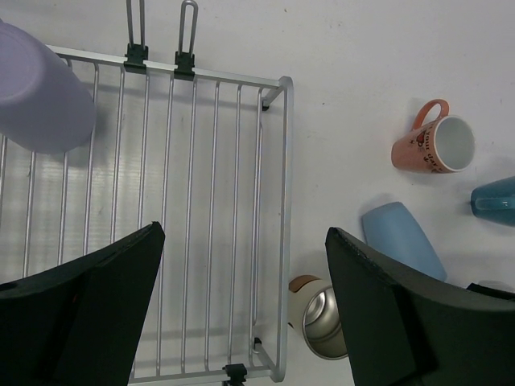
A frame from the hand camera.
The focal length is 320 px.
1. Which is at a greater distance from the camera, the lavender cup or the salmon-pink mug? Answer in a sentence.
Comparing the salmon-pink mug and the lavender cup, the more distant object is the salmon-pink mug.
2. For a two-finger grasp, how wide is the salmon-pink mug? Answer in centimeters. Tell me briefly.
The width of the salmon-pink mug is 7.9 cm.
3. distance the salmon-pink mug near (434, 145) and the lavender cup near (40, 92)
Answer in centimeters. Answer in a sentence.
The distance from the salmon-pink mug to the lavender cup is 38.3 cm.
